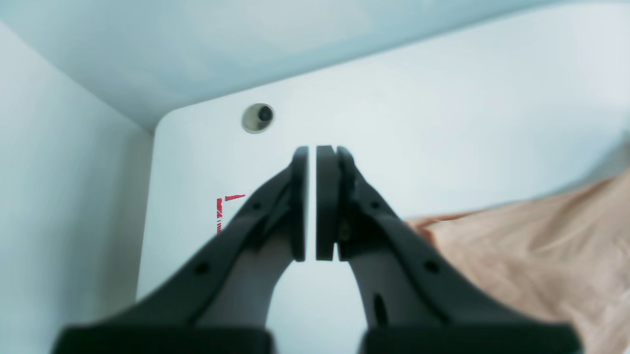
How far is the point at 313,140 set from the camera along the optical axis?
477 millimetres

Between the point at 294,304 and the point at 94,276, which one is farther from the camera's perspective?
the point at 94,276

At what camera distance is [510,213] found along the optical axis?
35.4cm

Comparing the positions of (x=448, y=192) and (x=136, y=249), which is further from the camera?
(x=136, y=249)

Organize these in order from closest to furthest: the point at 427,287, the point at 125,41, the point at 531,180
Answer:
the point at 427,287 < the point at 531,180 < the point at 125,41

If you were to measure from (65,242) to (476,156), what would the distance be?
0.761 m

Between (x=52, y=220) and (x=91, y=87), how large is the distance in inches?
11.51

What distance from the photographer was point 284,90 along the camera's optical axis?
544 mm

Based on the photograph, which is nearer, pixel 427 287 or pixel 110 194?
pixel 427 287

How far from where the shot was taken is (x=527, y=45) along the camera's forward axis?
0.438 m

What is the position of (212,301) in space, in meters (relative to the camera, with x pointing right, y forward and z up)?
(-0.022, 0.055, -0.025)

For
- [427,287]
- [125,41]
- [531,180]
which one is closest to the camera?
[427,287]

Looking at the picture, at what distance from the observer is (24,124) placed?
0.490 m

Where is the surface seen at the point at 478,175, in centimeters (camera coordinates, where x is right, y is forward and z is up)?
(22.6, 38.3, 0.7)

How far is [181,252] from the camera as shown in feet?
1.496

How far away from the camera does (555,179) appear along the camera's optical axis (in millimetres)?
354

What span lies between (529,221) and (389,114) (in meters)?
0.254

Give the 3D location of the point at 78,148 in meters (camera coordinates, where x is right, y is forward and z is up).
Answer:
(-0.516, 0.564, 0.068)

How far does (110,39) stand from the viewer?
495 mm

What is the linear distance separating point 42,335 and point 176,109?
19.94 inches

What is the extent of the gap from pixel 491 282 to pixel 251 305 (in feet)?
1.170

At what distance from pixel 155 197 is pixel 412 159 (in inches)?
19.03

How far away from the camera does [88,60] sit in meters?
0.529
